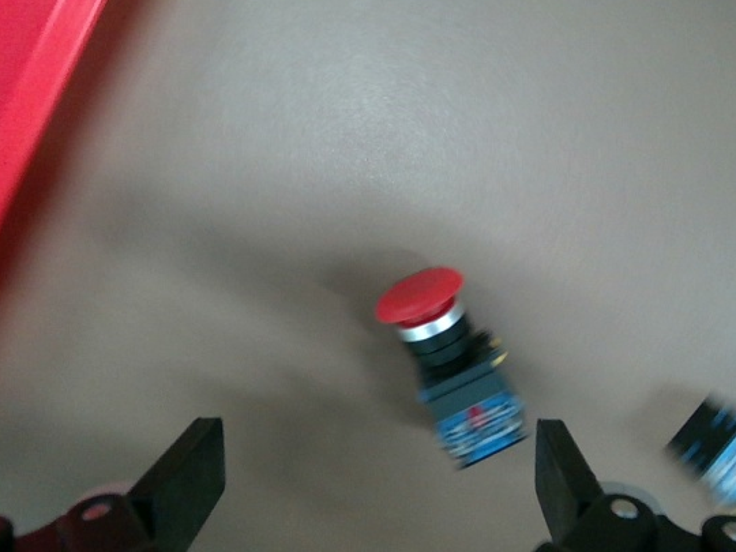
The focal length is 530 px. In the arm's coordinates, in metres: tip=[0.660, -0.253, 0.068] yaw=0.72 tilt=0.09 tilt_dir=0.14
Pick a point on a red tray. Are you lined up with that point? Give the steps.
Red tray: pixel (29, 75)
Where the gripper would land: (378, 345)
Offset right in the picture ≈ -0.123 m
Offset up in the picture ≈ 0.116 m
Picture right, in the arm's axes = (cos(yaw), sin(yaw)) = (cos(0.72), sin(0.72)) = (0.752, 0.659)
Picture up, in the arm's axes = (-sin(yaw), cos(yaw)) = (-0.659, 0.752)
Move = offset right × picture right + offset up × picture up = -0.123 × (0.752, 0.659) + 0.116 × (-0.659, 0.752) = (-0.169, 0.006) m
Goal = tip + move = (0.660, -0.253) + (-0.169, 0.006) = (0.491, -0.247) m
Distance to move = √((-0.169)² + 0.006²) = 0.169 m
Lined up (within 0.02 m)? 0.169 ≥ 0.02, so no
